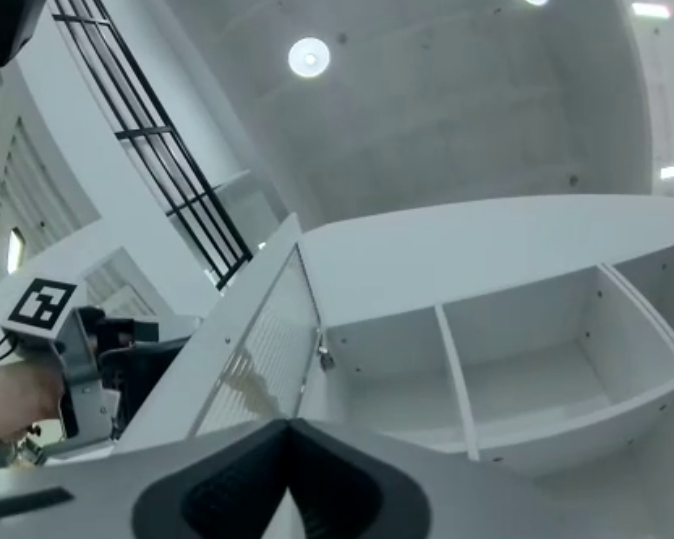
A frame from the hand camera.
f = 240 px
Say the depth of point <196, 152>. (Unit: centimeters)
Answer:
252.2 cm.
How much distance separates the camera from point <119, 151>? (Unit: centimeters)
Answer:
116.3 cm.
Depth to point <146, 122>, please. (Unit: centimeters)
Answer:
169.5 cm.
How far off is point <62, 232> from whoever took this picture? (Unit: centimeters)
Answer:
94.1 cm.
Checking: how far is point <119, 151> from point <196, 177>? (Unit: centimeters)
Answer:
100.8 cm.
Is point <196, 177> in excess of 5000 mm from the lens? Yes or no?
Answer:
No.
